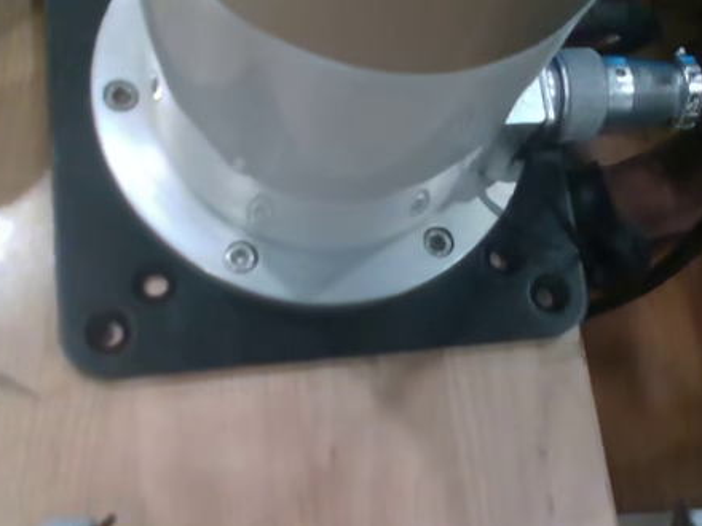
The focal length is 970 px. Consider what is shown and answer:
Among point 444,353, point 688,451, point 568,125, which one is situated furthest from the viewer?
point 688,451

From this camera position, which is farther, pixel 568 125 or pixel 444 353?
pixel 444 353

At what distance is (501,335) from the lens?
0.274m

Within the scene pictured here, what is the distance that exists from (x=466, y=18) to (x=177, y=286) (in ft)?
0.449

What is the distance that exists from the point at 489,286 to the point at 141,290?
9.6 cm

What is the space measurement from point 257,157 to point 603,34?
13.6cm

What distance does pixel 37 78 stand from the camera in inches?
10.90

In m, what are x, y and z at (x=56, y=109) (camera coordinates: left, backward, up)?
(0.079, -0.271, 0.041)

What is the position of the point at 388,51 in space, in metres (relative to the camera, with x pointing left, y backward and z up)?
(-0.006, -0.160, 0.035)

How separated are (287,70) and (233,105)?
0.027 m

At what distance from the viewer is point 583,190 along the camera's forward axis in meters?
0.290

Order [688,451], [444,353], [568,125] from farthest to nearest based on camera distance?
[688,451] > [444,353] > [568,125]

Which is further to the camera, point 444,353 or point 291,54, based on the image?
point 444,353

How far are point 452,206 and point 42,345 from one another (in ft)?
0.375

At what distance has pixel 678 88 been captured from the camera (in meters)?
0.258

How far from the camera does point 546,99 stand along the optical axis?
0.245 metres

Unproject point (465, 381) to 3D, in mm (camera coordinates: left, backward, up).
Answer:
(-32, -273, -34)

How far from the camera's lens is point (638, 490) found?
107.8 cm

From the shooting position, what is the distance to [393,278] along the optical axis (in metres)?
0.262

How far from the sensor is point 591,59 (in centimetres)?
25.2

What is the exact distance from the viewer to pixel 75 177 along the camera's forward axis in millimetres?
266

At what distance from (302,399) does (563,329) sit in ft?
0.256

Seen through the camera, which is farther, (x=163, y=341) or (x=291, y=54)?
(x=163, y=341)
